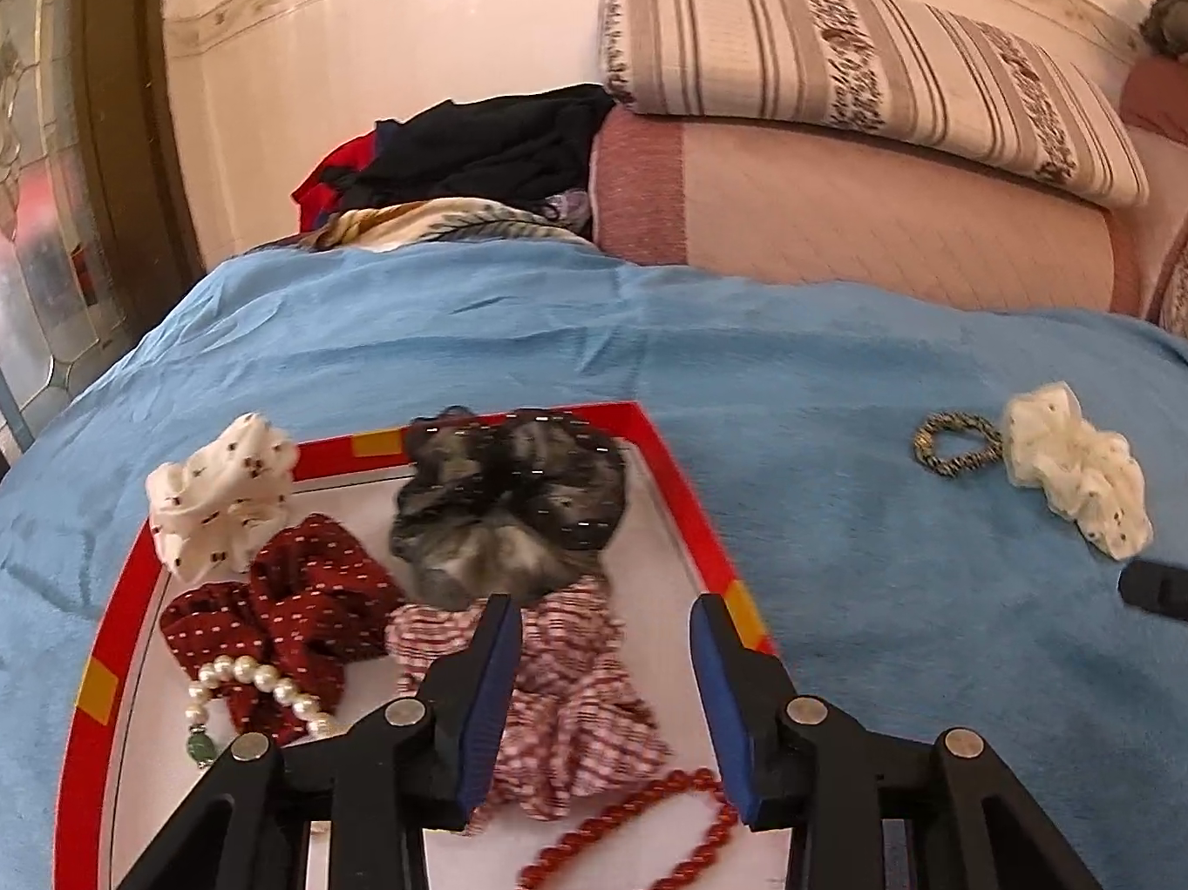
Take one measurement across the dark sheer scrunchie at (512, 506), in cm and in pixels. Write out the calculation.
Actual span ≈ 8.6 cm
Opposite edges: (397, 505), (621, 513)
Apparent span = sqrt((621 - 397)^2 + (513 - 505)^2) = 224 px
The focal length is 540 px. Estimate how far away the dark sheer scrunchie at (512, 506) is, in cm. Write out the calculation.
Distance from the camera = focal length * actual span / apparent span = 540 * 8.6 / 224 = 20.7 cm
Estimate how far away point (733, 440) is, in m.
0.290
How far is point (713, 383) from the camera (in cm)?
34.2
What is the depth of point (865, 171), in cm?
48.2
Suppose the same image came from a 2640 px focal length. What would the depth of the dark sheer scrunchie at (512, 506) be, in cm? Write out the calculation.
Distance from the camera = focal length * actual span / apparent span = 2640 * 8.6 / 224 = 101.4 cm
